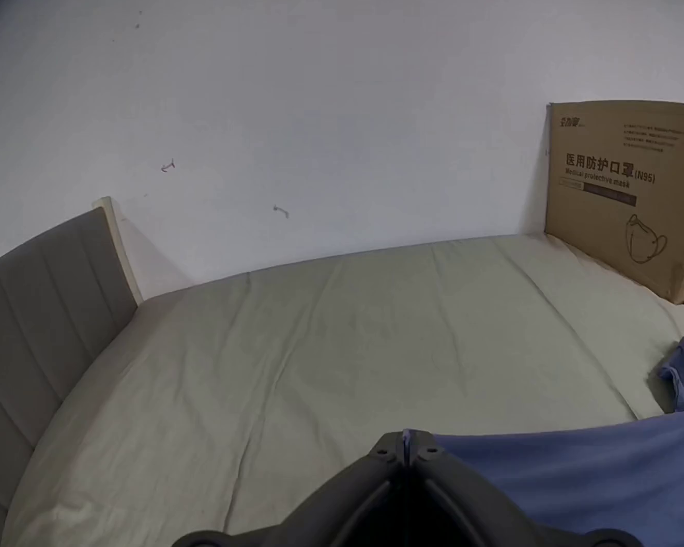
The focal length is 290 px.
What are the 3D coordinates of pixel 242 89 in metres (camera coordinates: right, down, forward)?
(-0.311, -0.538, 0.741)

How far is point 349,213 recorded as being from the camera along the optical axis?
89.9 cm

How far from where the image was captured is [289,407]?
1.209ft

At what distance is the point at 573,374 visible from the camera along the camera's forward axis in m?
0.30

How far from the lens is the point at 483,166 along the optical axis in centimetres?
85.7

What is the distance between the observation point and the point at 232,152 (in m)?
0.81

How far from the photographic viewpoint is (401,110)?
790mm

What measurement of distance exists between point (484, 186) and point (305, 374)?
825mm

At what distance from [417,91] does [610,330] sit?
81.0 centimetres

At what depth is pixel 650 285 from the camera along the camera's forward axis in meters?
0.46

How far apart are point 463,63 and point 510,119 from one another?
24.4 cm

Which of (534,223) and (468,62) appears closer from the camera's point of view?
(468,62)

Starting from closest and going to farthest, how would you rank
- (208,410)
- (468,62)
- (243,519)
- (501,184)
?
1. (243,519)
2. (208,410)
3. (468,62)
4. (501,184)

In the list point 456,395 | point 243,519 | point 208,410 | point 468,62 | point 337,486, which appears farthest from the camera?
point 468,62

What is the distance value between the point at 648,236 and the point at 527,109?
1.918 ft

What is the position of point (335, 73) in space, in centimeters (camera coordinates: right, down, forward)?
(-4.6, -58.2, 74.1)

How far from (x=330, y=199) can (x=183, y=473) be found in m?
0.78

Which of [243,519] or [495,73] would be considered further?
[495,73]

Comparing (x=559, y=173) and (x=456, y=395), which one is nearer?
(x=456, y=395)

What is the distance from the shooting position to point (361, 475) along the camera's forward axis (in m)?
0.07

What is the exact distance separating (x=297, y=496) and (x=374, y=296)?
43.6 cm

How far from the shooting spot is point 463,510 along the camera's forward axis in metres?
0.05

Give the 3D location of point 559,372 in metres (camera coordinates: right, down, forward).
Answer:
(0.302, 0.134, 0.316)
